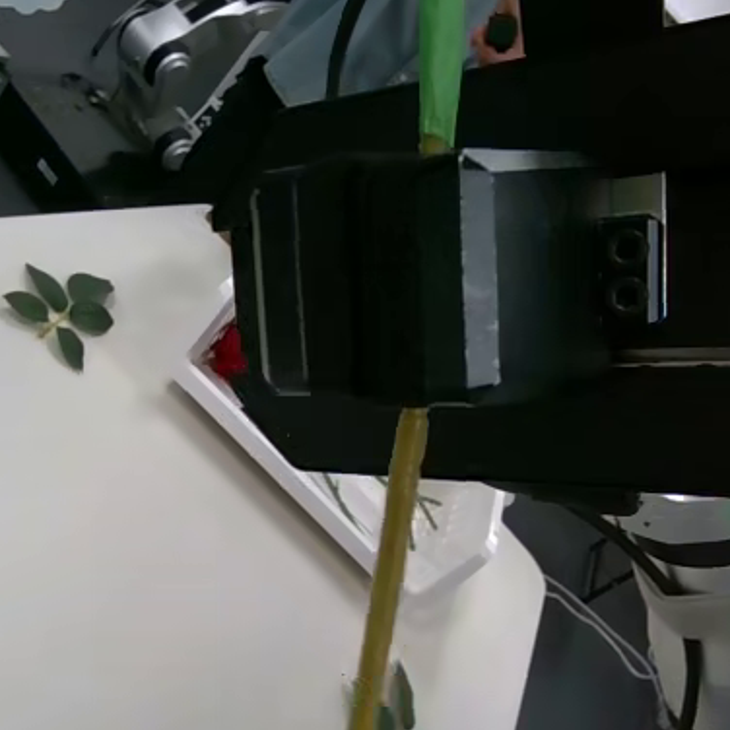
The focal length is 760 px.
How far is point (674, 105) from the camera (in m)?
0.102
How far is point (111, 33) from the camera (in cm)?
329.3
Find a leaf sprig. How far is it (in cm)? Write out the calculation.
Location: (82, 303)
Edge pixels: (31, 284), (103, 333)
Span in the image = √((103 − 31)² + (333 − 284)²) = 87 px
Real span ≈ 7.8 cm
Distance from the camera = focal length × real span / span in the image = 760 × 7.8 / 87 = 68.1 cm
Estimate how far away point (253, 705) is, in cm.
57.2
